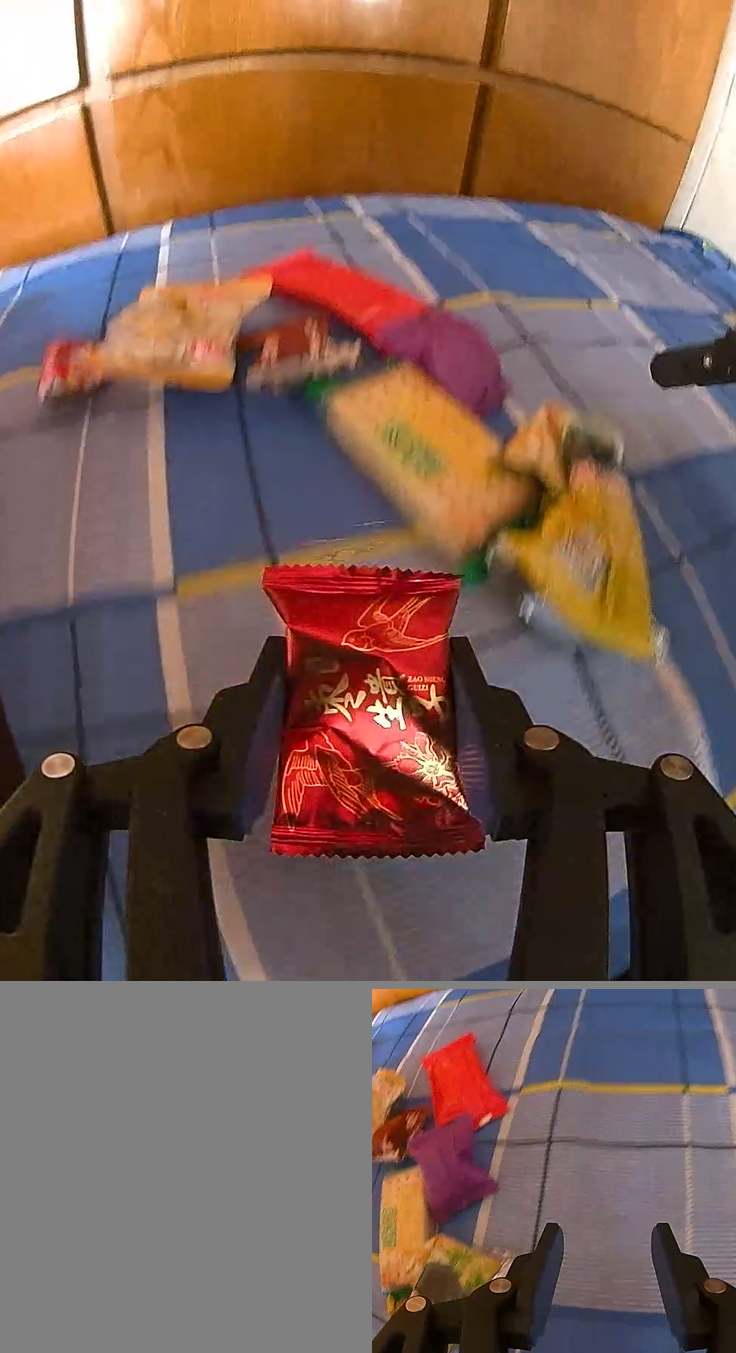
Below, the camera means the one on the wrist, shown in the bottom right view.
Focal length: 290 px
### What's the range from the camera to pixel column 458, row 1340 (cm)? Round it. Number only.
7

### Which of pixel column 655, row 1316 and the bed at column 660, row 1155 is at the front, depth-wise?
pixel column 655, row 1316

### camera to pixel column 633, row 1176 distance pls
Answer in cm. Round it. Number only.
18

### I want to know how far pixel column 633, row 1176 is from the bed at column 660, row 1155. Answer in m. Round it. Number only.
0.02

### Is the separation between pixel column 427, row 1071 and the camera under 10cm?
No

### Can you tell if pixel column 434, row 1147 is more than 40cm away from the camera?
No

